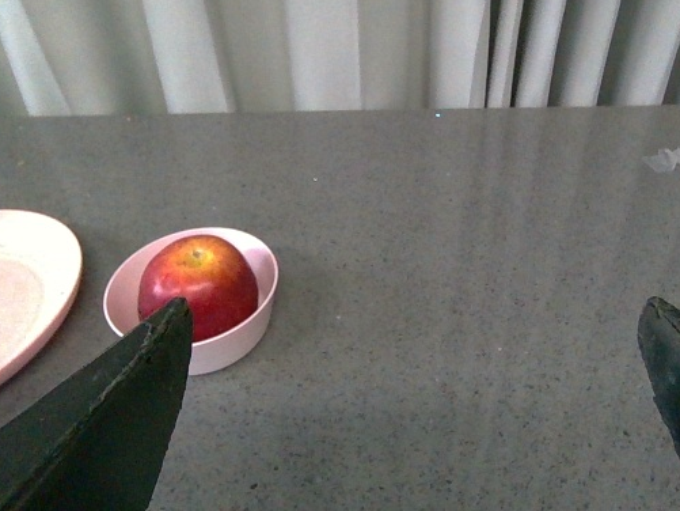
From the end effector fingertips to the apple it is 276 mm.
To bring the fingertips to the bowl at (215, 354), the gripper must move 111 mm to the left, 199 mm down and 176 mm forward.
